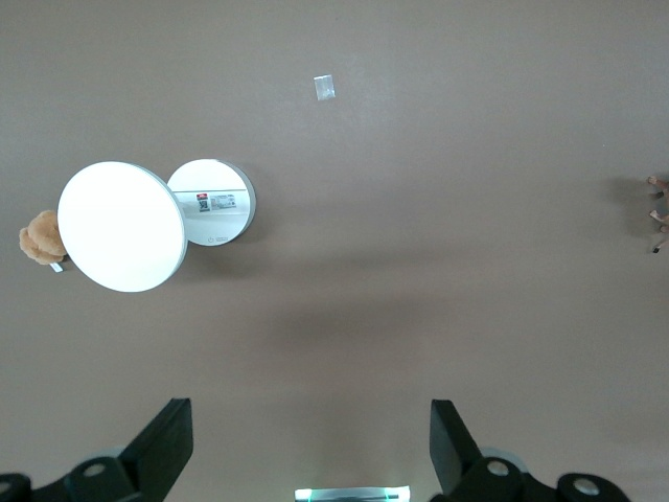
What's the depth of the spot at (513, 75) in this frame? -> Roughly 54.0 cm.
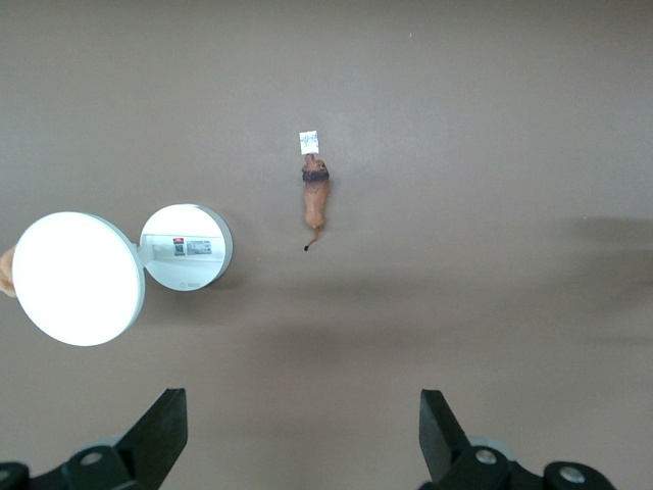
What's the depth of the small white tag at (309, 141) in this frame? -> Roughly 54.1 cm.
